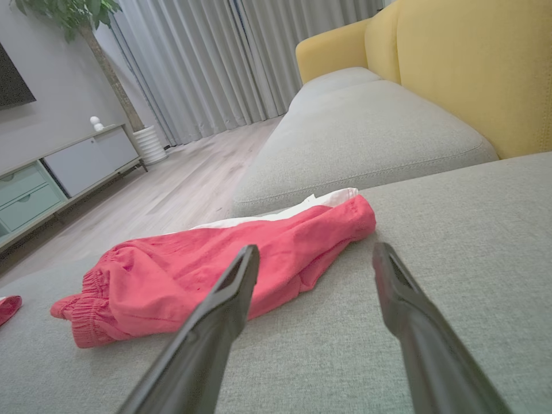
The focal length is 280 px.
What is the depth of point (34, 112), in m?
2.133
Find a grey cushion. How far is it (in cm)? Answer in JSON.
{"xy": [369, 137], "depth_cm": 60.9}
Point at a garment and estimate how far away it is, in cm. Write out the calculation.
Position in the image: (146, 283)
Opposite edges: (51, 313), (365, 236)
Apparent size = sqrt((365 - 51)**2 + (313 - 236)**2) = 323 px
Real size ~ 28.8 cm
Depth = focal length * real size / apparent size = 280 * 28.8 / 323 = 25.0 cm
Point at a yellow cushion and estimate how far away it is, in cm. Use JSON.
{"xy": [382, 32], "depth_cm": 149.9}
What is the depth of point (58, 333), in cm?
28.5
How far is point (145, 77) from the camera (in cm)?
330.5
